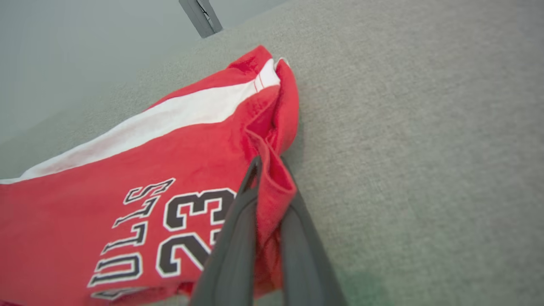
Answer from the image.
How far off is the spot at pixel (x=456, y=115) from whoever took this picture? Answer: 10.6 cm or so.
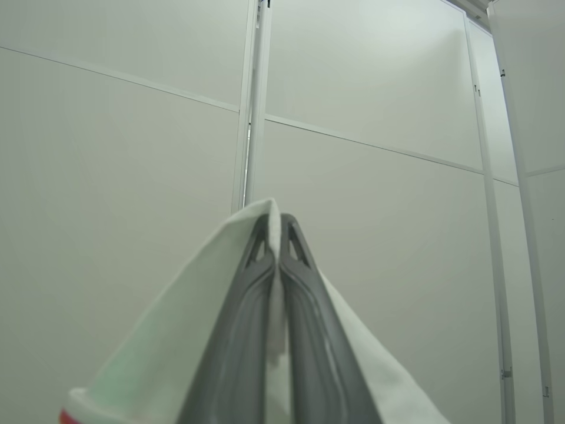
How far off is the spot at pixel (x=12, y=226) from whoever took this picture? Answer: 44.3 cm or so.
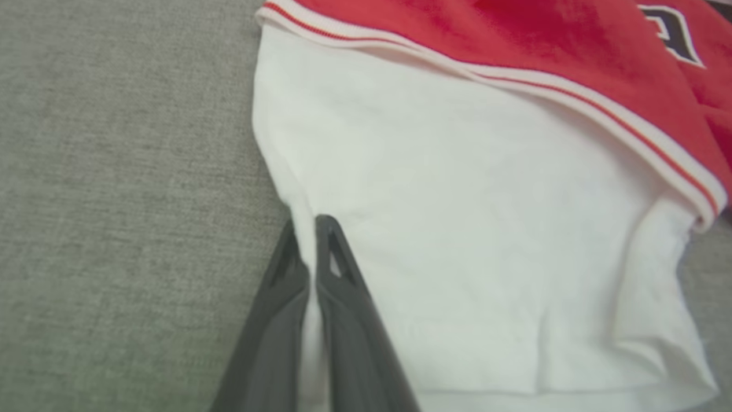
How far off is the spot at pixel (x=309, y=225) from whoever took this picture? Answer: 9.7 cm or so.
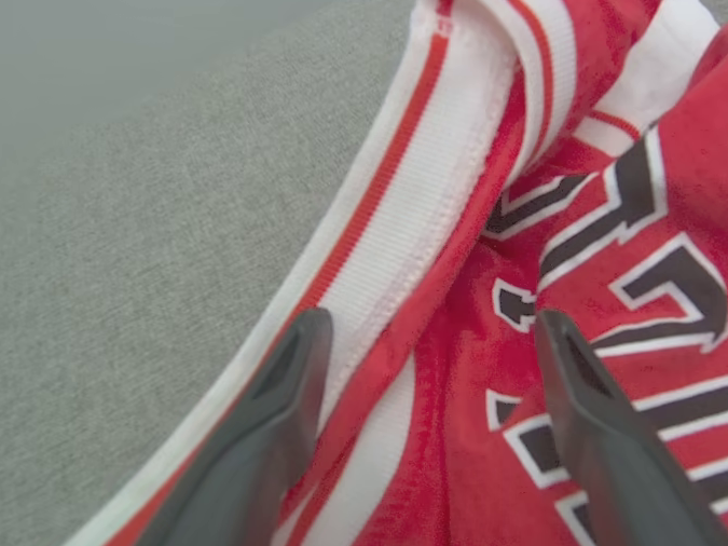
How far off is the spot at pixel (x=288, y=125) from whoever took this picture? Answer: 18.9 cm or so.
